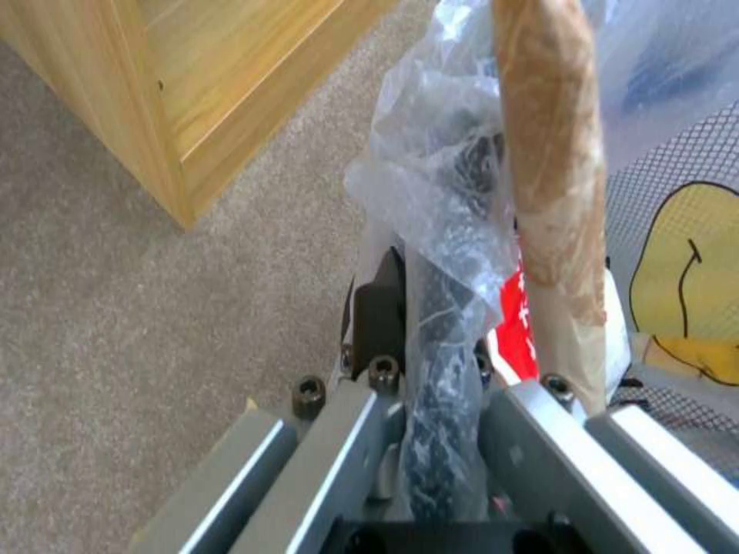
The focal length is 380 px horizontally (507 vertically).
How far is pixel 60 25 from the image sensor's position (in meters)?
0.318

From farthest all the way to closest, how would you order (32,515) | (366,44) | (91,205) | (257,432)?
(366,44)
(91,205)
(32,515)
(257,432)

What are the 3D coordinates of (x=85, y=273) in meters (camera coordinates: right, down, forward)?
(-0.311, -0.005, 0.407)

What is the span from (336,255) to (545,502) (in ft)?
1.375

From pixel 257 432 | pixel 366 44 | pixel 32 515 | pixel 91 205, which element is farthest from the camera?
pixel 366 44

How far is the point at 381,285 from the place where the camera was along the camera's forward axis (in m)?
0.118

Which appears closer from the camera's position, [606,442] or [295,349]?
[606,442]

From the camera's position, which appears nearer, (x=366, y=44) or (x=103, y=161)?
(x=103, y=161)

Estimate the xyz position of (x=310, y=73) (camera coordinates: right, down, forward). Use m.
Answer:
(-0.082, -0.216, 0.522)

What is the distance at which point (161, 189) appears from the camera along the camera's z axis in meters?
0.416

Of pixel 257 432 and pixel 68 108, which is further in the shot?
pixel 68 108

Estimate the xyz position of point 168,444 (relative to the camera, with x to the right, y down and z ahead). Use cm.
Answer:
(-20.4, 12.5, 37.8)

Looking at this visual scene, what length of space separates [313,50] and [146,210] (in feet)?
0.851

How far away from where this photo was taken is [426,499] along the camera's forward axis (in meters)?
0.093

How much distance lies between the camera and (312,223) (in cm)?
49.1

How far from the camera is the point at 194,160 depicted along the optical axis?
1.285ft

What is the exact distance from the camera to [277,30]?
0.459 metres

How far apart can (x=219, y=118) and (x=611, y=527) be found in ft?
1.398

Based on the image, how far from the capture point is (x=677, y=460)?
70 millimetres

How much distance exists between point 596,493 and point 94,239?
50.2cm

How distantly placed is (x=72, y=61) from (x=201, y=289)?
0.202 meters

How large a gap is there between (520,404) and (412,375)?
27mm

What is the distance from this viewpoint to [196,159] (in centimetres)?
39.6
